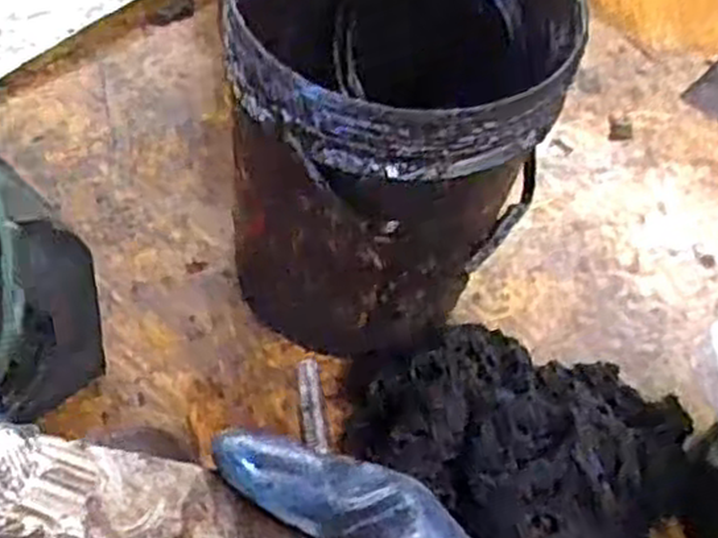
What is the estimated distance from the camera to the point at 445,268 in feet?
3.060

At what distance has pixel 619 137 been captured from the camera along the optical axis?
50.86 inches

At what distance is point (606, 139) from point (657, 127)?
96mm

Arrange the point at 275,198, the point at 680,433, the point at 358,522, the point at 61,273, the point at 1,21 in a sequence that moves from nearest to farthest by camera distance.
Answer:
the point at 358,522 → the point at 61,273 → the point at 275,198 → the point at 680,433 → the point at 1,21

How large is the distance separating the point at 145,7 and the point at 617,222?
69.0 cm

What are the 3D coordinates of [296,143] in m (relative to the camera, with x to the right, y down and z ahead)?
(-0.053, -0.100, 0.738)

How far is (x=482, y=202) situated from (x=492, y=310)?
238 millimetres

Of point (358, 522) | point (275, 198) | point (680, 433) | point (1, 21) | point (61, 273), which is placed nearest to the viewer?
point (358, 522)

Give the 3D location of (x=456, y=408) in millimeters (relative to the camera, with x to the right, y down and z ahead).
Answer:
(90, 136, 910)

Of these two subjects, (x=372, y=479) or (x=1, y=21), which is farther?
(x=1, y=21)

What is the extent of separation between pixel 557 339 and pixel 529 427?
0.234 m

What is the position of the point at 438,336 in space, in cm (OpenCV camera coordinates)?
(7.7, 7.0, 95.7)

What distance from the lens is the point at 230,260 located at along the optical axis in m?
1.056

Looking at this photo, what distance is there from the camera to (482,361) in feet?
3.132

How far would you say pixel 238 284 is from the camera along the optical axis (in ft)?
3.401

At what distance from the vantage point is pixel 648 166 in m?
1.284

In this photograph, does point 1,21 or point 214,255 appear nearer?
point 214,255

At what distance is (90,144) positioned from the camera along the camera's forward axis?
112.4 centimetres

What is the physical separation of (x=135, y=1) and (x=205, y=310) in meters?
0.511

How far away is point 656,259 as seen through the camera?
3.874 feet

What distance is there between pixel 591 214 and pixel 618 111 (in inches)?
8.04

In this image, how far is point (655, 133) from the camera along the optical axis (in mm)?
1322
